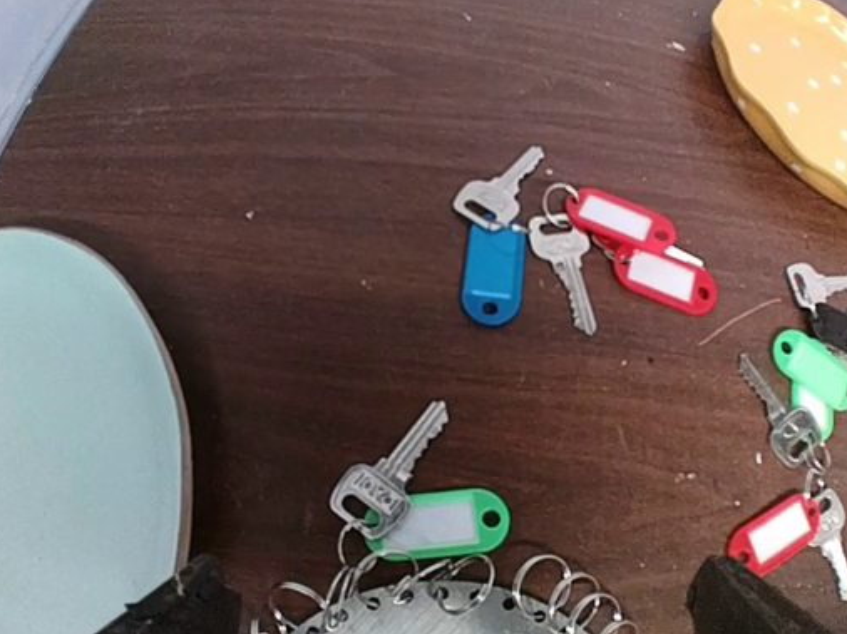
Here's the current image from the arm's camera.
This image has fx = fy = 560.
Tell me if the fingertips are on the left or right side of the red tag near (770,539) as seen in the image.
left
When the red tag near (770,539) is moved to the blue tag near (491,296), does it go right or left in the photo?
left
Given the fingertips' 0.04 m straight-line range, does the green-tagged key near (451,522) lie out of range?
yes
Direction in the image for moving the blue tag near (491,296) to the green-tagged key near (451,522)? Answer up or down.
down
Would the fingertips move past the red tag near (770,539) with the gripper advancing 0.03 m?
no
